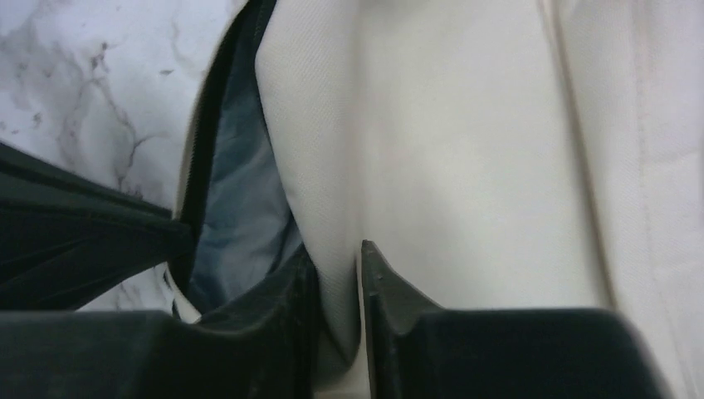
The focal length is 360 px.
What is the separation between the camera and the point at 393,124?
0.170m

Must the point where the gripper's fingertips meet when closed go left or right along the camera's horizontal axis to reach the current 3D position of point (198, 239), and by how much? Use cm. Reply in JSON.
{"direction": "left", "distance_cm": 6.3}

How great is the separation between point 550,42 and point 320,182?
0.127m

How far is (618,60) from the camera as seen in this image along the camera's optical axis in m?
0.153

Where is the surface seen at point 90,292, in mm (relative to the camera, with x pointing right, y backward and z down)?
(-100, -136, 34)

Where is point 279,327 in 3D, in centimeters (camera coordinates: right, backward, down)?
(-1.4, -6.8, 2.4)

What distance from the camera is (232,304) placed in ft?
0.272

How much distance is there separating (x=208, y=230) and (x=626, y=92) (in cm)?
19.1

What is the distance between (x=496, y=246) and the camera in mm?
167

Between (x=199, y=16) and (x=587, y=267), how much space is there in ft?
0.742

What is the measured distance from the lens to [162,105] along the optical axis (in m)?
0.187

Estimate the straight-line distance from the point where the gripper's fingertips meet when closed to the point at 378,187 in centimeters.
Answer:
3.7

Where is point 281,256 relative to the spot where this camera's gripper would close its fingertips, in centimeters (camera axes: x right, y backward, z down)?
(-2.6, -0.4, 0.4)

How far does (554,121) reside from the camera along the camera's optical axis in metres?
0.164

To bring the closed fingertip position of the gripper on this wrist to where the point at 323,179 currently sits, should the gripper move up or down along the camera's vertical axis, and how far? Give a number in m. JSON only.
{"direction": "up", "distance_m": 0.026}

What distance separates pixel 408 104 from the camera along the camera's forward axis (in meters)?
0.170

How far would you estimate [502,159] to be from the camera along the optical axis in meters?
0.166

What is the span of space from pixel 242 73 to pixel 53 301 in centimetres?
11.1

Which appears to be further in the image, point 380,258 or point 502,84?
point 502,84

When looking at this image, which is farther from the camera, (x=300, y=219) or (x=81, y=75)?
(x=81, y=75)

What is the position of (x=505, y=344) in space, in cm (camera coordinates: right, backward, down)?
(1.3, -3.2, 1.3)

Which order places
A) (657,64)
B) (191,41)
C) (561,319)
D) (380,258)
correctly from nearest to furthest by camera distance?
1. (561,319)
2. (380,258)
3. (657,64)
4. (191,41)

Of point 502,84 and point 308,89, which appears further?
point 502,84

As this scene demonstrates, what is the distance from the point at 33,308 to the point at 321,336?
0.101m

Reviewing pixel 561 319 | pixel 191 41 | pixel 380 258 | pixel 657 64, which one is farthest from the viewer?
pixel 191 41

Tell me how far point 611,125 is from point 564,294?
7.8 centimetres

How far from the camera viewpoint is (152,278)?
19.2cm
